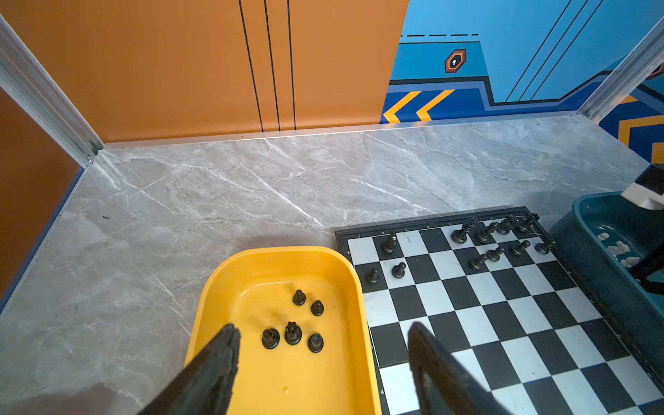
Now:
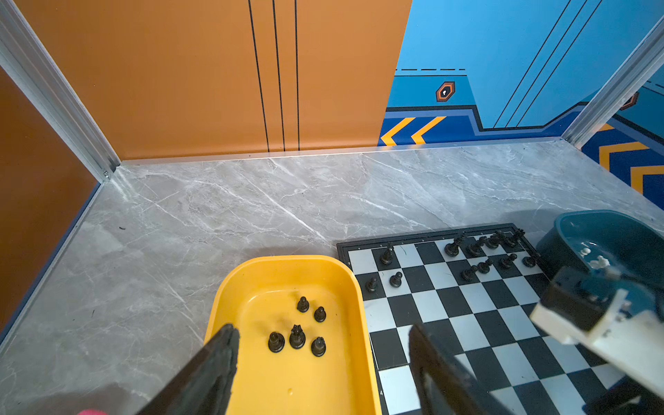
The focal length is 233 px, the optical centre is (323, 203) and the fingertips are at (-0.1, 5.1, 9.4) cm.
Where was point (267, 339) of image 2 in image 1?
[261, 335]
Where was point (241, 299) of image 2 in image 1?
[232, 293]
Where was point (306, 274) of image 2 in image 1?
[301, 266]
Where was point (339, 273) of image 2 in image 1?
[337, 264]
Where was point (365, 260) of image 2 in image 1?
[365, 249]
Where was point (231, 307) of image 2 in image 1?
[221, 302]
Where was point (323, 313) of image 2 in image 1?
[320, 306]
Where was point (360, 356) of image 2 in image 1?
[359, 353]
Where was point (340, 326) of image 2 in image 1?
[339, 321]
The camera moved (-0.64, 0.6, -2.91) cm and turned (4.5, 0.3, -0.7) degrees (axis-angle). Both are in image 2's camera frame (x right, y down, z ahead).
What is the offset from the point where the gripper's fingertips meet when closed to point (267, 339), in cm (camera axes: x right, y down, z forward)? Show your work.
Same point in image 1: (261, 335)
Lens distortion: small
With the camera's turn undone = (261, 335) rotated by (-4.5, -0.3, 0.7) degrees = (255, 360)
Disparity in y = 360 - 339 = 21 px
Pixels from centre = 360 - 203 = 157 px
Depth = (focal length × move down - pixels from centre × move ahead) / disparity = (233 × 0.6 - 157 × (-2.91)) / 21 = (139.8 - (-456.87)) / 21 = 596.67 / 21 = 28.4 cm
Right of the camera ≈ -6.9 cm
Down from the camera ≈ 15.5 cm
From the fingertips = (right, down, depth) - fingertips = (-6.9, 15.5, 28.4) - (-0.1, 5.1, 9.4) = (-6.8, 10.4, 19.0) cm
Would the fingertips close on that exact spot? no
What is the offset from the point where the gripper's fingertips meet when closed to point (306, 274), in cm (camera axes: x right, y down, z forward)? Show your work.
Same point in image 1: (301, 266)
Lens distortion: small
With the camera's turn undone = (301, 266) rotated by (-4.5, -0.3, 0.7) degrees = (298, 286)
Disparity in y = 286 - 274 = 12 px
Pixels from centre = 286 - 203 = 83 px
Depth = (focal length × move down - pixels from centre × move ahead) / disparity = (233 × 0.6 - 83 × (-2.91)) / 12 = (139.8 - (-241.53)) / 12 = 381.33 / 12 = 31.8 cm
Right of the camera ≈ -2.4 cm
Down from the camera ≈ 9.0 cm
From the fingertips = (right, down, depth) - fingertips = (-2.4, 9.0, 31.8) - (-0.1, 5.1, 9.4) = (-2.3, 3.9, 22.4) cm
Would the fingertips close on that exact spot? no
